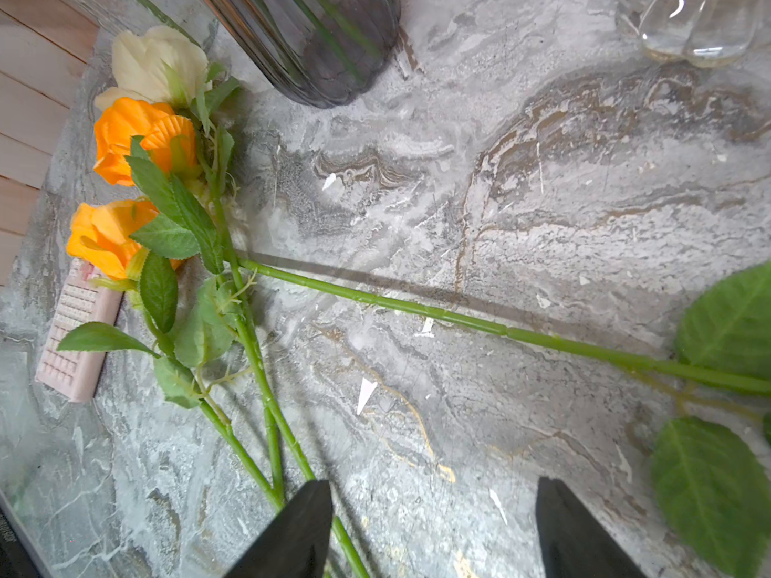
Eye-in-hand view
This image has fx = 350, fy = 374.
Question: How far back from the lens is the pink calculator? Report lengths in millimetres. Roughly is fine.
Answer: 305

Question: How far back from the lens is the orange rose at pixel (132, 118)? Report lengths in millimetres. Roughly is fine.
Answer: 242

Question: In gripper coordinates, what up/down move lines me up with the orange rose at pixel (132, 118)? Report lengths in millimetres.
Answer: up by 82

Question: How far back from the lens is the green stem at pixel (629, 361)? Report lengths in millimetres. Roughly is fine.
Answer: 144

